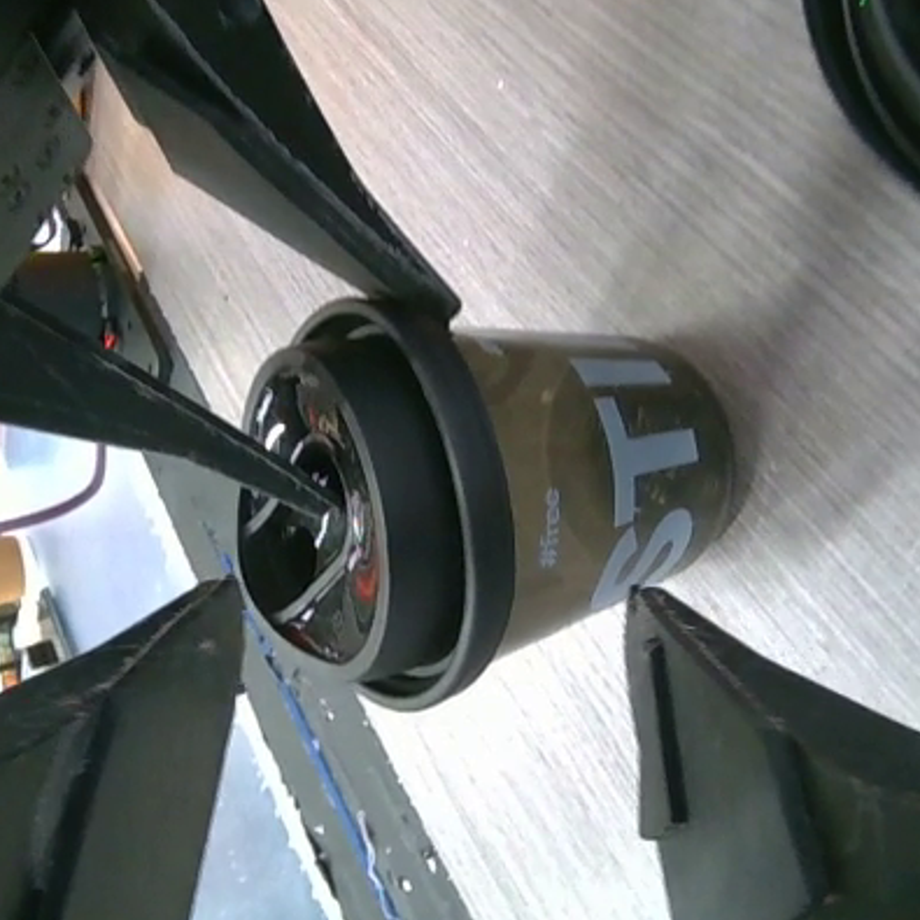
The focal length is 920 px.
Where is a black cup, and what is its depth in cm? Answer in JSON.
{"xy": [520, 476], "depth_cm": 16.7}
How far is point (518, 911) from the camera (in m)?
0.33
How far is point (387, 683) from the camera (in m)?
0.20
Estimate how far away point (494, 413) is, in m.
0.17
